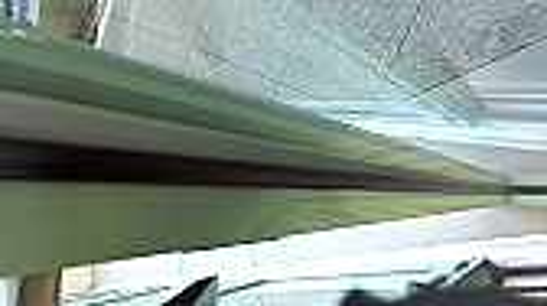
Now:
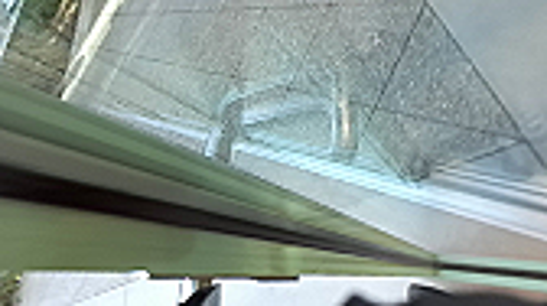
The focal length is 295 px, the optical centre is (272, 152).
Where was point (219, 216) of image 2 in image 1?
moved
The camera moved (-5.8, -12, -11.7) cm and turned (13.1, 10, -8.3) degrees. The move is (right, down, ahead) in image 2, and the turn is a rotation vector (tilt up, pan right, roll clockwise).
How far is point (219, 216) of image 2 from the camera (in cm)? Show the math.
Same point in image 1: it moved, so can't triangulate
Estimated depth ≈ 18.6 cm
